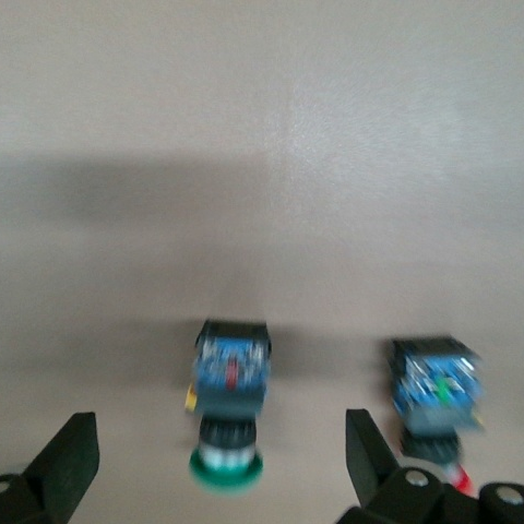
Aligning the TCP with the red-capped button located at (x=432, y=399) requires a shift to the right.
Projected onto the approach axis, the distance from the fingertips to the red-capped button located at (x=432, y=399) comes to 3cm.
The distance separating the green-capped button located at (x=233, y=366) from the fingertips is 3cm.
